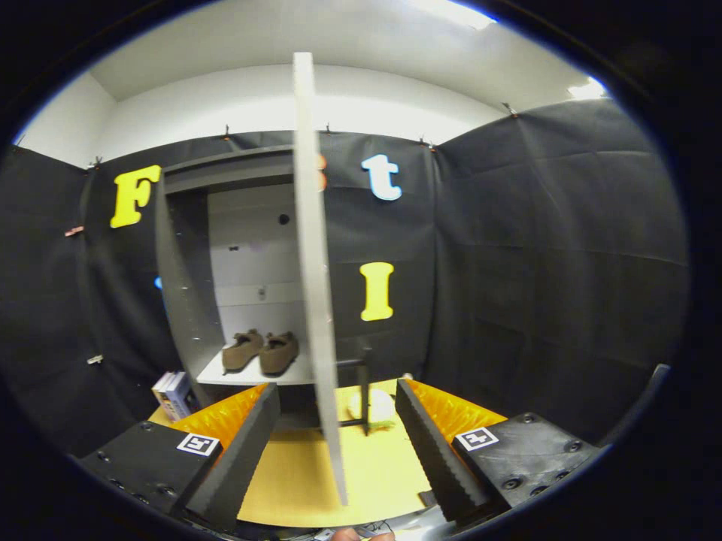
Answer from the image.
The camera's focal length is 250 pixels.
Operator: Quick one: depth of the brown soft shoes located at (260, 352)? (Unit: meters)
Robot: 0.560 m
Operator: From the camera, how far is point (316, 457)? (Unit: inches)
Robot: 20.3 in
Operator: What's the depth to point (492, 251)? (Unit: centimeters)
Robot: 97.5 cm
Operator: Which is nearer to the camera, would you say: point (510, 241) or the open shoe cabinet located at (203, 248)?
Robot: the open shoe cabinet located at (203, 248)
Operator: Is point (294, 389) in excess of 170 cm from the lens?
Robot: nope
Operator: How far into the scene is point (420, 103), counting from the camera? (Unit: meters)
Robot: 1.200 m
